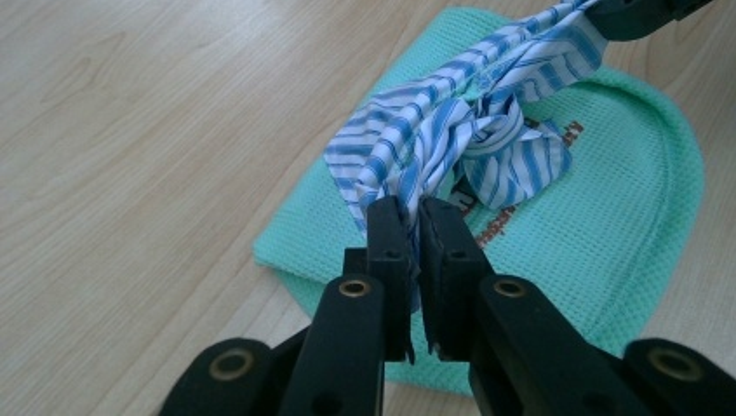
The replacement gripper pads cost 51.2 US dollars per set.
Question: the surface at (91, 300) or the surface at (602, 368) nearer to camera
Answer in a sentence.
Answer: Weighing the surface at (91, 300) against the surface at (602, 368) for camera distance, the nearer is the surface at (602, 368).

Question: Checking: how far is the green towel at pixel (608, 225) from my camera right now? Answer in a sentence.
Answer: Along the camera's viewing axis, the green towel at pixel (608, 225) is 0.160m out.

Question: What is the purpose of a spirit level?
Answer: A spirit level is used to check whether a surface is horizontal or vertical.

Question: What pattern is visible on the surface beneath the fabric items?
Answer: A light wood grain.

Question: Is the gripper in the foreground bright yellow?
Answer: No, it is black.

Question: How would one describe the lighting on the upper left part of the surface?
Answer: Soft, with a pale sheen.

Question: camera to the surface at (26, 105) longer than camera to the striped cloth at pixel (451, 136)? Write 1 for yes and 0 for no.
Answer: 1

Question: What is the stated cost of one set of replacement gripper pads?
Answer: One set of replacement gripper pads costs 51.2 US dollars.

